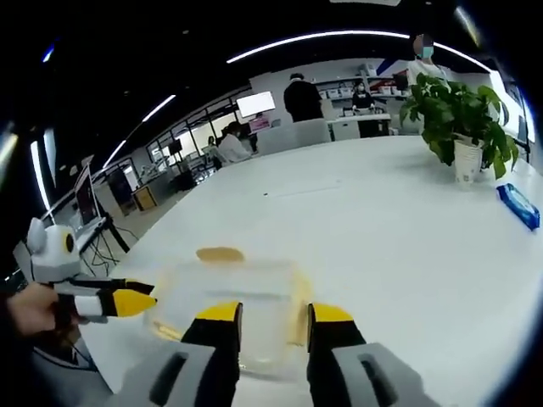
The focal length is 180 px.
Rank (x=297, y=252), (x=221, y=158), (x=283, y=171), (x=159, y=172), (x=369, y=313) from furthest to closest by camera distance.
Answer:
(x=159, y=172) > (x=221, y=158) > (x=283, y=171) > (x=297, y=252) > (x=369, y=313)

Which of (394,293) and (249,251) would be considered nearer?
(394,293)

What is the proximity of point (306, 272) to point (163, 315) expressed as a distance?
240 millimetres

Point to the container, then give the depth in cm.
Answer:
(232, 292), 23.3 cm

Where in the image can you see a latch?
[220,253]

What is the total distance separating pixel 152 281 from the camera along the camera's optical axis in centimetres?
30.3

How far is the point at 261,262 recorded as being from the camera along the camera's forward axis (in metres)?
0.275

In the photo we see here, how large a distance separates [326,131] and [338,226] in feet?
2.743

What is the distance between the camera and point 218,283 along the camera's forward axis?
259mm

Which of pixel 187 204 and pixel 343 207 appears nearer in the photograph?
pixel 343 207

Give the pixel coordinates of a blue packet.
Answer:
(520,206)

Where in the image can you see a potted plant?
(463, 127)

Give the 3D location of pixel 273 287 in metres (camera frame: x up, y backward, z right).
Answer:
(-0.092, -0.226, 0.001)

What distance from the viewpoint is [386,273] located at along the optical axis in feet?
0.604

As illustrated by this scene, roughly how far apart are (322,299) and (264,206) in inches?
11.61

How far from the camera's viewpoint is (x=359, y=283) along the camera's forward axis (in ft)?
0.618

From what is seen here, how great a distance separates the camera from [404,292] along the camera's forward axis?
5.97 inches

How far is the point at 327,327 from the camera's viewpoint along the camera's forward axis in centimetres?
7.6

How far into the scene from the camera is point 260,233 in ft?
1.131

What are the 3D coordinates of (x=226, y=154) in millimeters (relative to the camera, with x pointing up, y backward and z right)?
(828, -2170, -597)

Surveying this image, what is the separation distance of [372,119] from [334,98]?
1611mm
